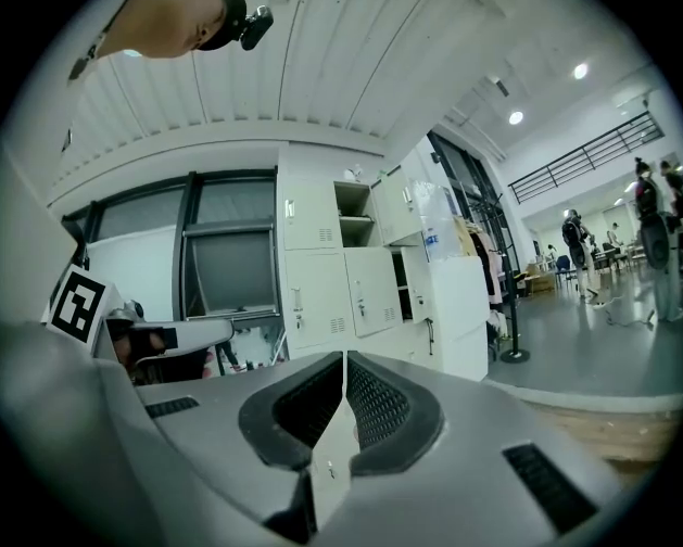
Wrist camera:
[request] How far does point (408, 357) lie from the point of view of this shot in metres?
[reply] 0.830 metres
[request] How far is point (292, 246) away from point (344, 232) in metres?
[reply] 0.491 metres
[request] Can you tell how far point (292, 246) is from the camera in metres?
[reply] 0.741 metres
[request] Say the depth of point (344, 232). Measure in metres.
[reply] 1.131 metres
